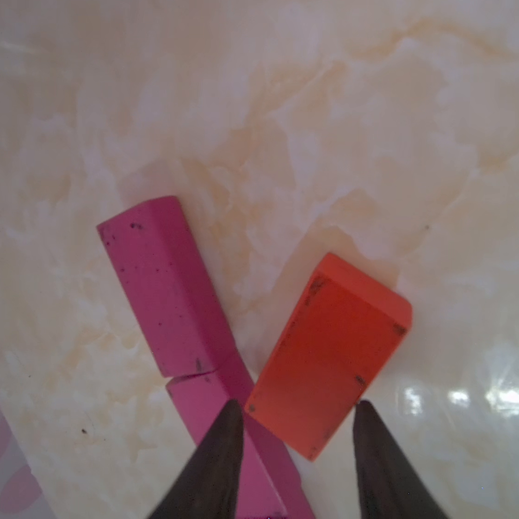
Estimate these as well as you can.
Question: Forward distance along the tool axis, fingertips to the magenta block at pixel 145,236?
Answer: 1.3in

Question: Report fingertip-to-wood block at pixel 349,325 range.
Answer: 1.3in

Question: Does the direction the gripper faces take it within 1.7in of the magenta block at pixel 145,236? Write 1 for yes and 0 for no.
Answer: 0

